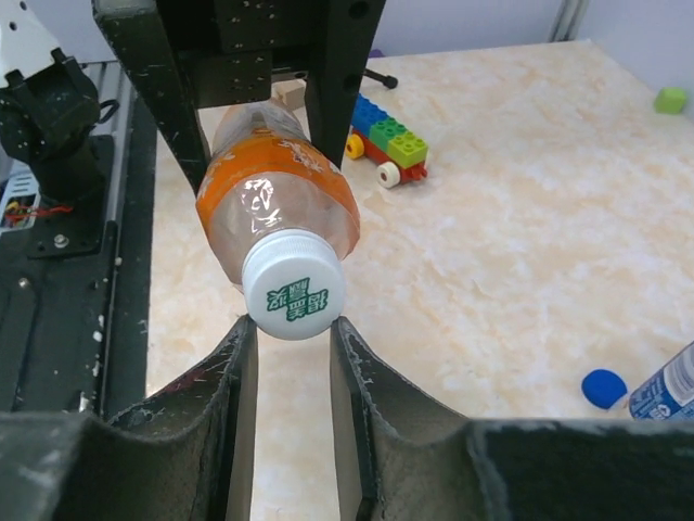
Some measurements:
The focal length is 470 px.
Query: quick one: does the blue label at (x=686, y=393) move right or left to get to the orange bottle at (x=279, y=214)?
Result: left
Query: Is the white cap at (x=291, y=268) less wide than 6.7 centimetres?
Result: yes
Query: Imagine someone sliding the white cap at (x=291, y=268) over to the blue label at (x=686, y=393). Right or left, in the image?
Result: right
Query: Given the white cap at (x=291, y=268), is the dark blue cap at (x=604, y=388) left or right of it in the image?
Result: right
